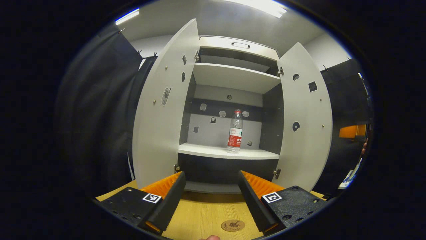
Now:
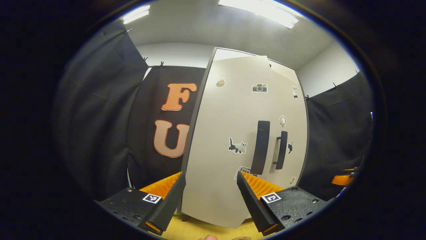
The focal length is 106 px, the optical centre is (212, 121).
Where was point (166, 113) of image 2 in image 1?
hidden
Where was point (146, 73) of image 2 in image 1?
[141, 64]
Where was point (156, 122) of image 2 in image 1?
hidden
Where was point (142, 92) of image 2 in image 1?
[138, 80]
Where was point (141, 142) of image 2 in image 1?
hidden
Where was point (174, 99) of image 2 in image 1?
hidden
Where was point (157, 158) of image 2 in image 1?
hidden
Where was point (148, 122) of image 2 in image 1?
hidden
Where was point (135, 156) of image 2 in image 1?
hidden
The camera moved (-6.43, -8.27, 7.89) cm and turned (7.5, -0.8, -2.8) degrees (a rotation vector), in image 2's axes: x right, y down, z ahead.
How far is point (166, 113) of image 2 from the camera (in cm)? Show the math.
Same point in image 1: hidden, so can't triangulate
Depth: about 85.1 cm
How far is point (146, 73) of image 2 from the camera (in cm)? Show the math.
Same point in image 1: (141, 64)
Lens distortion: too large to triangulate
Depth: about 87.0 cm
